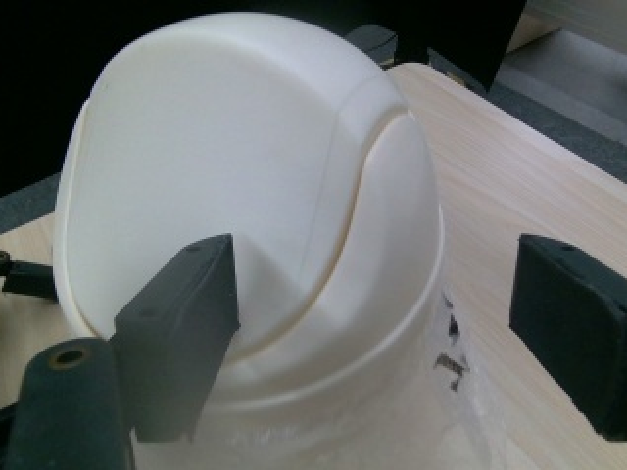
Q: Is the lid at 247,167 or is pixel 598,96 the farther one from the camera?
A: Pixel 598,96
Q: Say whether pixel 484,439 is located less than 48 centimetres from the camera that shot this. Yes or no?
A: Yes
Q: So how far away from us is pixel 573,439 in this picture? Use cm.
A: 22.9 centimetres
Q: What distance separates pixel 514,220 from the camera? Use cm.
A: 33.0 centimetres
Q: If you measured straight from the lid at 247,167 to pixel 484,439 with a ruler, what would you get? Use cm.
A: 20.5 centimetres
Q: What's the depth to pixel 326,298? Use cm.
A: 12.3 centimetres
